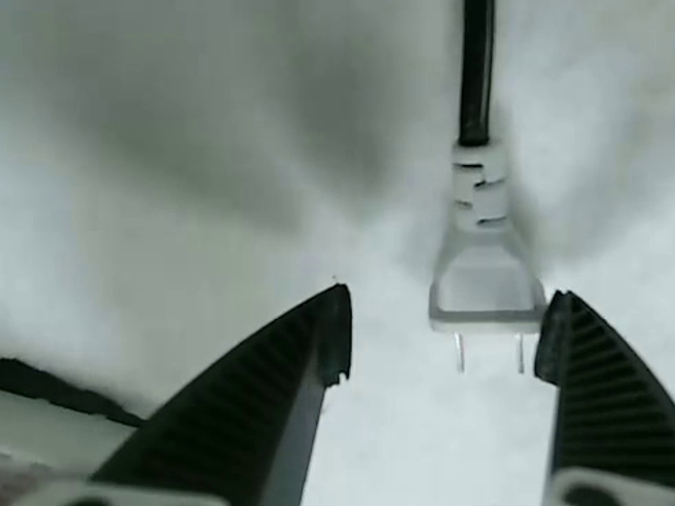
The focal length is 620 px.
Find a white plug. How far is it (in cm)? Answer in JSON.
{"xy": [487, 292], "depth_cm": 12.9}
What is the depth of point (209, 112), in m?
0.121
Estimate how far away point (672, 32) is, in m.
0.104
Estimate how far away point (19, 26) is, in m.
0.116
